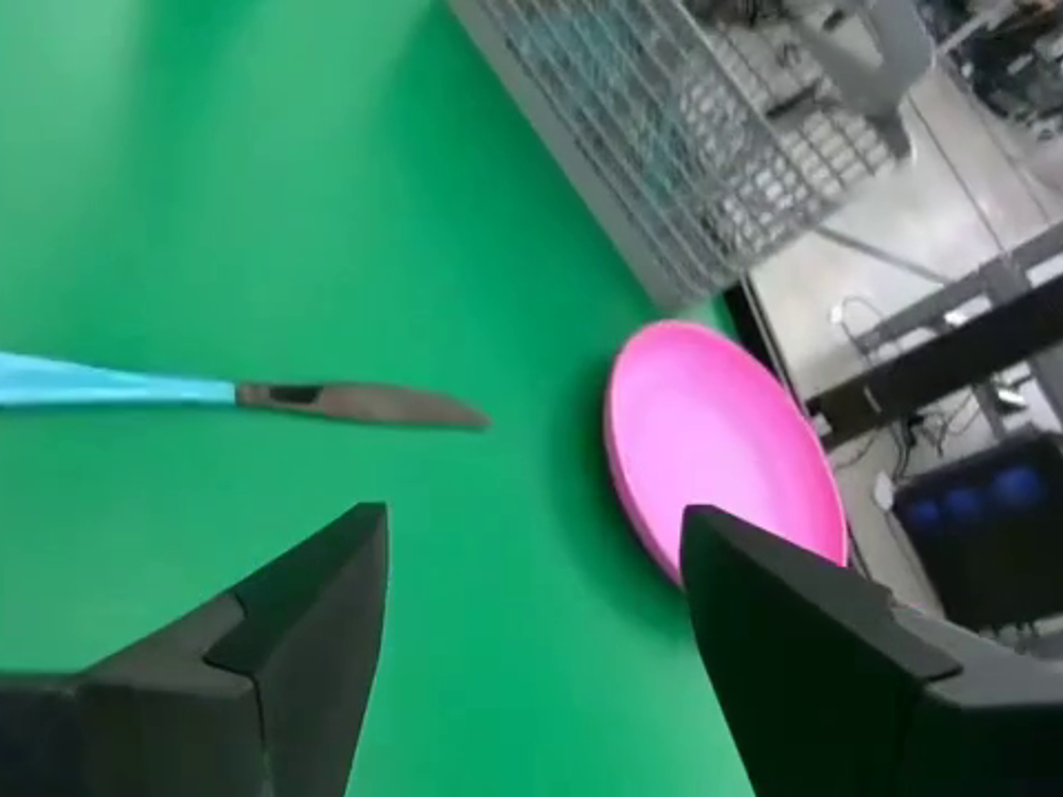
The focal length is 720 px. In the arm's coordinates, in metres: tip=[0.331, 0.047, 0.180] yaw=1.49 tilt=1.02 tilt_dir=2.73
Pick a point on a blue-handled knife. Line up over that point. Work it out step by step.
Blue-handled knife: pixel (202, 395)
Where the gripper would land: (247, 715)
Offset right in the image ≈ -0.040 m
Offset up in the image ≈ 0.117 m
Image right, in the arm's axes = (cos(yaw), sin(yaw)) = (cos(1.49), sin(1.49)) = (0.081, 0.997)
Image up, in the arm's axes = (-sin(yaw), cos(yaw)) = (-0.997, 0.081)
Move = offset right × image right + offset up × image up = -0.040 × (0.081, 0.997) + 0.117 × (-0.997, 0.081) = (-0.120, -0.030) m
Target = tip + move = (0.331, 0.047) + (-0.120, -0.030) = (0.211, 0.017) m
Length of the move = √((-0.120)² + (-0.030)²) = 0.124 m
Lined up to begin with (within 0.02 m)? 0.124 ≥ 0.02, so no
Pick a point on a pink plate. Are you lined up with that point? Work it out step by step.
Pink plate: pixel (720, 452)
Where the gripper would land: (247, 715)
Offset right in the image ≈ 0.275 m
Offset up in the image ≈ 0.180 m
Image right, in the arm's axes = (cos(yaw), sin(yaw)) = (cos(1.49), sin(1.49)) = (0.081, 0.997)
Image up, in the arm's axes = (-sin(yaw), cos(yaw)) = (-0.997, 0.081)
Move = offset right × image right + offset up × image up = 0.275 × (0.081, 0.997) + 0.180 × (-0.997, 0.081) = (-0.157, 0.289) m
Target = tip + move = (0.331, 0.047) + (-0.157, 0.289) = (0.174, 0.336) m
Length of the move = √((-0.157)² + 0.289²) = 0.329 m
Lined up (within 0.02 m)? 0.329 ≥ 0.02, so no
